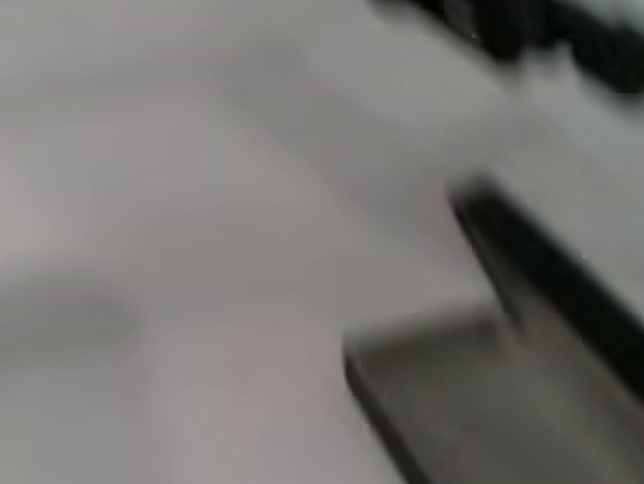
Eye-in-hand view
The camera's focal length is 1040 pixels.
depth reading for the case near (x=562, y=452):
366 millimetres
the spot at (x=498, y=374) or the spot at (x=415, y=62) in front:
the spot at (x=498, y=374)
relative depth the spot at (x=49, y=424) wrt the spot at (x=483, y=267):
-76 millimetres
